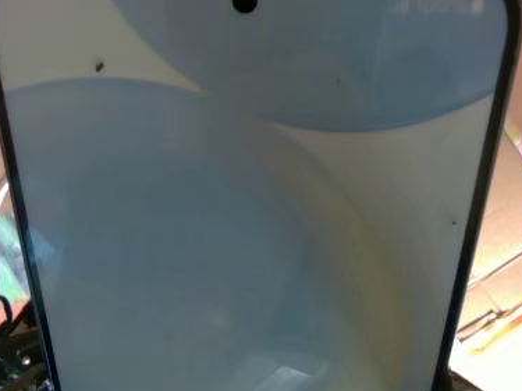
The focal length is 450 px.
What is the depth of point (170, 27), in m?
0.062
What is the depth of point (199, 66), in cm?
6.5
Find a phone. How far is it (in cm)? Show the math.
Pixel: (249, 120)
Edge pixels: (18, 226), (478, 226)
Size in the image = 478 − 18 = 460 px
Real size ≈ 7.4 cm
Depth = focal length × real size / size in the image = 450 × 7.4 / 460 = 7.2 cm
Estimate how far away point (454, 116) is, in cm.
6.5
